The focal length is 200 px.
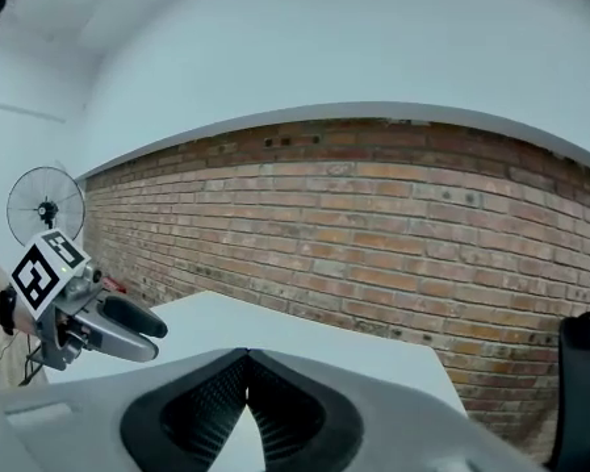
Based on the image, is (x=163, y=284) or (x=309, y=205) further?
(x=163, y=284)

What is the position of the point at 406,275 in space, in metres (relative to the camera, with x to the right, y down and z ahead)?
(0.356, 0.118, 0.603)

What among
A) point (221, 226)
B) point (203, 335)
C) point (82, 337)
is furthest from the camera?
point (221, 226)

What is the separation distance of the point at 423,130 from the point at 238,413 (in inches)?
33.97

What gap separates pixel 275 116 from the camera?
69.1cm

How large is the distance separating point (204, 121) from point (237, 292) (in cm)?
78.4

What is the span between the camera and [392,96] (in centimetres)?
54.2

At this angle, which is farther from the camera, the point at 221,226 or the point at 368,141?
the point at 221,226

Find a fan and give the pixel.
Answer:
(45, 203)

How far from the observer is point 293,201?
762 millimetres

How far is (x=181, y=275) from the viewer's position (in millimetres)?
937

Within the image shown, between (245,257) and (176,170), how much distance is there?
733 millimetres

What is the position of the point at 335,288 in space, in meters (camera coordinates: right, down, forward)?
(0.143, 0.177, 0.672)

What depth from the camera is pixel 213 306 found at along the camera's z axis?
69.7 cm

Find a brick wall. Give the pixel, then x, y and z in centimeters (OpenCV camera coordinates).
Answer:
[388, 224], at (30.5, -4.1, 64.3)

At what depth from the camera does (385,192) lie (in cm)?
65.6

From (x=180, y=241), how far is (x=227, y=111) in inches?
27.57

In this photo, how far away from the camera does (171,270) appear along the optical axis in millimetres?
974

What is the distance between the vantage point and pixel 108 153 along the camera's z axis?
3.640ft
